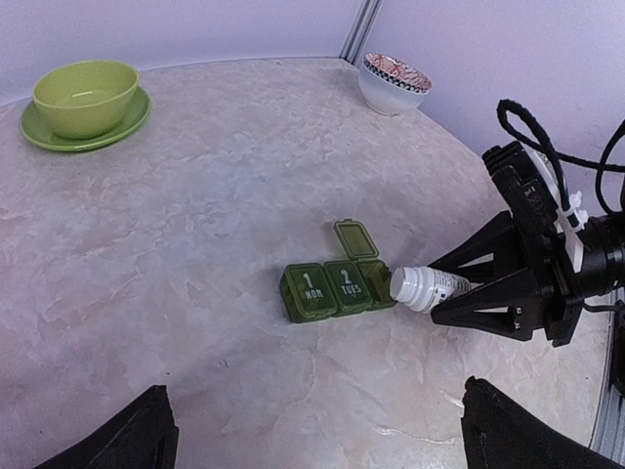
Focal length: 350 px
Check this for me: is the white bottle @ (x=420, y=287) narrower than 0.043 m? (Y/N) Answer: Y
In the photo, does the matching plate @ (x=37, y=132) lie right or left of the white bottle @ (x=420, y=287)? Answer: Left
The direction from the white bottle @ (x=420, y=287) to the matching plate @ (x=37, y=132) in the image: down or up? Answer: Up
